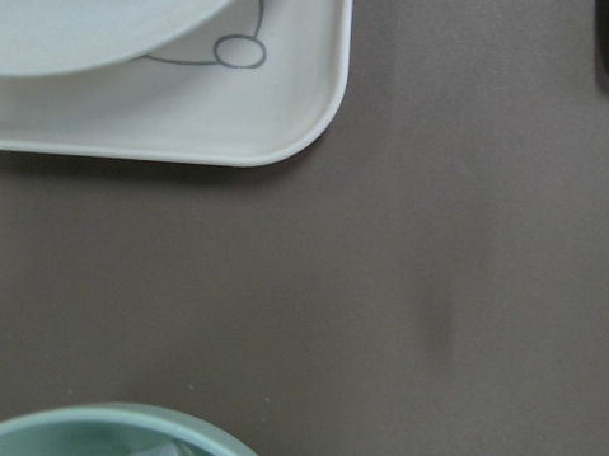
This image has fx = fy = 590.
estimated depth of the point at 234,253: 21 cm
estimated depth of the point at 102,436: 20 cm
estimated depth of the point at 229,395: 21 cm
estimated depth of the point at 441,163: 21 cm
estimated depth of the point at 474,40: 20 cm
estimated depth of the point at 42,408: 21 cm
